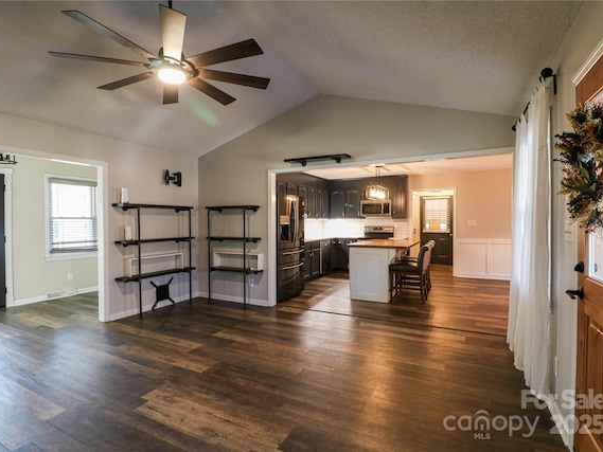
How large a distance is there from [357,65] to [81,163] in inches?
140

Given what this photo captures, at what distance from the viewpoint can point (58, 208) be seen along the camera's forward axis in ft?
18.4

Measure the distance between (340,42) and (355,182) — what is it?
5.78 meters

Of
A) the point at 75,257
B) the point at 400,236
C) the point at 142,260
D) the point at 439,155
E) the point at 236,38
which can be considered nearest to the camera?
the point at 236,38

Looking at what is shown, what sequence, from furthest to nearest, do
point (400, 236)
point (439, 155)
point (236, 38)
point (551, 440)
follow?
point (400, 236), point (439, 155), point (236, 38), point (551, 440)

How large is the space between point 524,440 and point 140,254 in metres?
4.64

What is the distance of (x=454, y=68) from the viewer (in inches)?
108

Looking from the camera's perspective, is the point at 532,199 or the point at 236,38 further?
the point at 236,38

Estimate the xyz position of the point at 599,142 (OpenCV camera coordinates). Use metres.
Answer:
(1.20, -0.34, 1.35)

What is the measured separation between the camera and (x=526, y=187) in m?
2.67

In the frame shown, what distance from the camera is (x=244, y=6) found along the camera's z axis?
2.65m

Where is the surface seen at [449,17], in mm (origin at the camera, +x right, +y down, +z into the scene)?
(918, -1296, 2041)

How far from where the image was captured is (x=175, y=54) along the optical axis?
7.13 ft

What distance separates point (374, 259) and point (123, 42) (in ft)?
14.4

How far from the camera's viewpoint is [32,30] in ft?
8.19

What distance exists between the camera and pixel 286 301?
214 inches

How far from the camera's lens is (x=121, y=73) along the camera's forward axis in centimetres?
321

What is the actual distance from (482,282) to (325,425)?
6.00m

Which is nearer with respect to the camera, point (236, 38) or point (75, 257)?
point (236, 38)

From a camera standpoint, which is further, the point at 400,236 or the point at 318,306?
the point at 400,236

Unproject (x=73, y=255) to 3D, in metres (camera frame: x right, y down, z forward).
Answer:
(-4.19, 0.55, 5.82)

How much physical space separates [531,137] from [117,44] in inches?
138

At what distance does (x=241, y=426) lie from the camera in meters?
2.13
